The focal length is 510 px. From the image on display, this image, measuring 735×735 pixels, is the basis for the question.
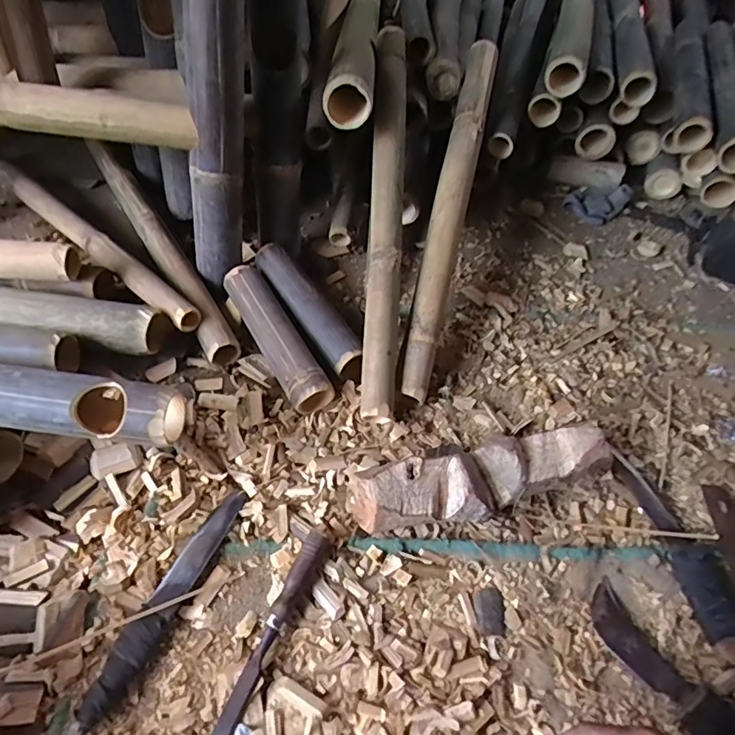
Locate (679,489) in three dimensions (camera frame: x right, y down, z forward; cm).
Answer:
(42.3, 16.6, 68.7)

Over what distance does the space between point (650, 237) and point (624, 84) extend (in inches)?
11.08

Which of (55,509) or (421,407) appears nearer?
(55,509)

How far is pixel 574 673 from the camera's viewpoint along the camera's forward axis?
0.535m

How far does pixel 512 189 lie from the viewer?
3.350 feet

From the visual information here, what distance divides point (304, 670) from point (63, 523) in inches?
12.67

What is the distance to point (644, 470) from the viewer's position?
2.281 ft

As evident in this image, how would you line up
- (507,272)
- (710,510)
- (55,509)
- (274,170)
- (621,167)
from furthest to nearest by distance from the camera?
1. (621,167)
2. (507,272)
3. (274,170)
4. (710,510)
5. (55,509)

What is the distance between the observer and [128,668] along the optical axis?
1.623 ft

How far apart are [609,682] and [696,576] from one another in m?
0.162

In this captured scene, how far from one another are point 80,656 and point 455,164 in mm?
797

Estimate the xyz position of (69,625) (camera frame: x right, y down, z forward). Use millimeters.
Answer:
(-304, 263, 518)

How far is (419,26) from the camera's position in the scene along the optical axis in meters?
0.850

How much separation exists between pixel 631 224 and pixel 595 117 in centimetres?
22.0

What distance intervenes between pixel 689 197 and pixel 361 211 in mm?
733

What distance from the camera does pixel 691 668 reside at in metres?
0.553

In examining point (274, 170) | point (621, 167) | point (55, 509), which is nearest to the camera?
point (55, 509)

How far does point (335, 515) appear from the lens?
2.034ft

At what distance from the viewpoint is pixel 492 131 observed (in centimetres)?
85.7

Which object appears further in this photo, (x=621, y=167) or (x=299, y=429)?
(x=621, y=167)

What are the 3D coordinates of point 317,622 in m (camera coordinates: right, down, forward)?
(-0.054, 0.274, 0.544)

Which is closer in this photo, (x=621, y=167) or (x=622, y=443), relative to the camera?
(x=622, y=443)

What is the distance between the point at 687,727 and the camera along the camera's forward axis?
511 mm
